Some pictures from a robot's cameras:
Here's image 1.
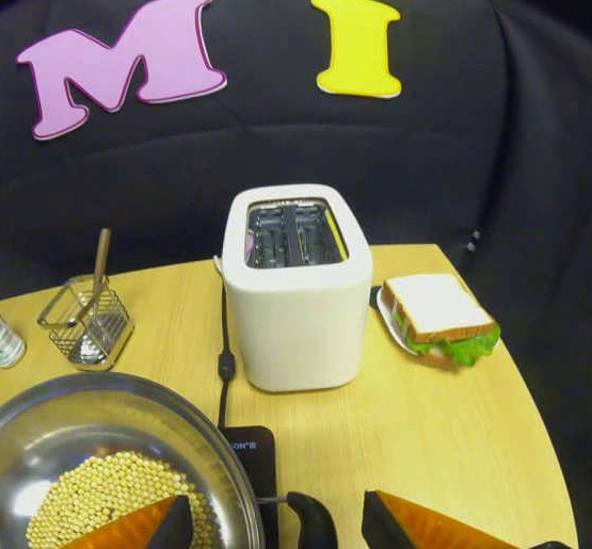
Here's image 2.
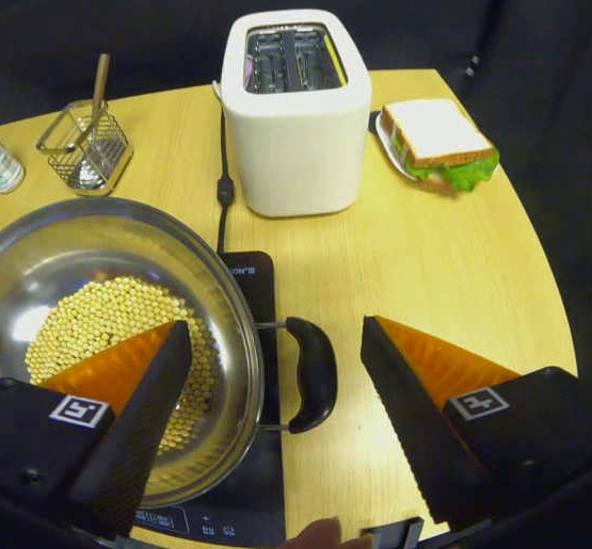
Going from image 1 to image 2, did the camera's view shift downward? yes
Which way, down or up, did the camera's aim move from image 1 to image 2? down
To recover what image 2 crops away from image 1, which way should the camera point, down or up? up
